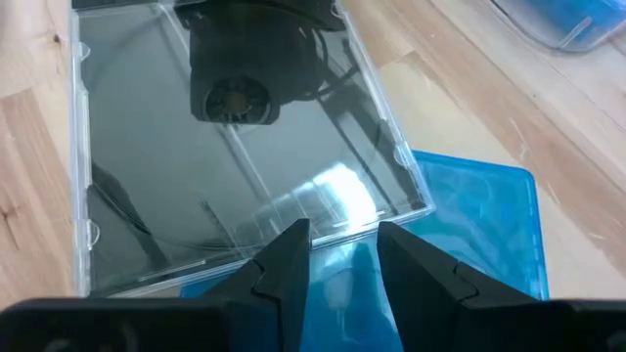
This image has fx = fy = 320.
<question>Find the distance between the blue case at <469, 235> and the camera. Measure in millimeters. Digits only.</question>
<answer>133</answer>
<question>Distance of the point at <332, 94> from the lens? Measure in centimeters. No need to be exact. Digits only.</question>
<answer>15</answer>
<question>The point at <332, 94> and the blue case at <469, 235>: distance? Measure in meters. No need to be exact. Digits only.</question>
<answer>0.09</answer>
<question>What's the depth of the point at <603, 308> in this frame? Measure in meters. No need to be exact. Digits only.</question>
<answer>0.04</answer>
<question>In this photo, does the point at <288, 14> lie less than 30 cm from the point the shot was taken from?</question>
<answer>yes</answer>
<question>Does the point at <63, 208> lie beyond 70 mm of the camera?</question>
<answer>yes</answer>
